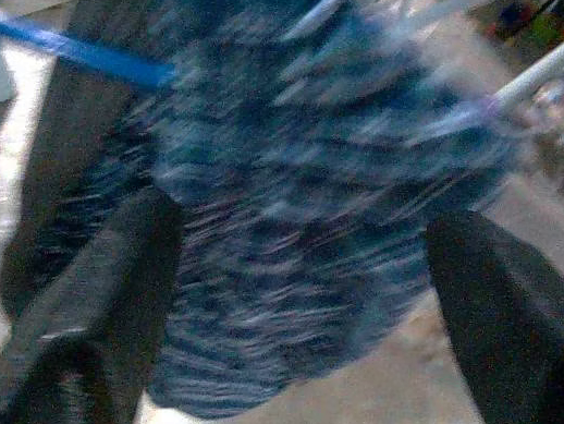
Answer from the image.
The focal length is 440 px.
From where this photo was taken, how far away is the spot at pixel (353, 416)? Spell it out. Eighty-two centimetres.
Give the depth of the spot at pixel (343, 407) relative to the camera. Spell it out. Eighty-three centimetres.
From this vantage point, how far off is the spot at pixel (549, 314)? Spell it out. Six centimetres.
how far away is the spot at pixel (479, 375) from the camera in this shot
Spell it out. Eight centimetres.
Find the distance between the spot at pixel (468, 237) and the camera. Spell it out. Nine centimetres.
